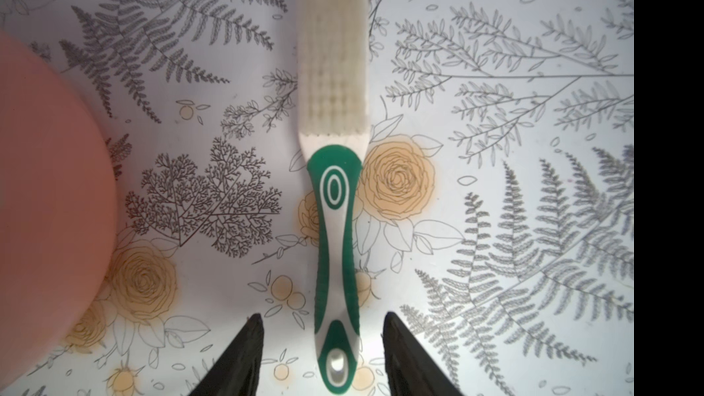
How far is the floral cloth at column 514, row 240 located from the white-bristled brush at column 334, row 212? approx. 9.3 centimetres
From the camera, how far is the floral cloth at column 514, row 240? approx. 11.2 centimetres
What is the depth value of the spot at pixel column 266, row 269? approx. 11.9 centimetres
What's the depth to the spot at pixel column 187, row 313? approx. 12.2 centimetres
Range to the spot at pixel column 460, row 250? approx. 11.4 centimetres
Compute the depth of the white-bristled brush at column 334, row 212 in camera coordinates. approx. 10.5 centimetres
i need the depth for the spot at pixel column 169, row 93 approx. 12.1 centimetres
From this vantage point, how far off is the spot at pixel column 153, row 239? approx. 12.2 centimetres
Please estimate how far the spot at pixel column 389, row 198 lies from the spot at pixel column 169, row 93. approx. 12.9 centimetres
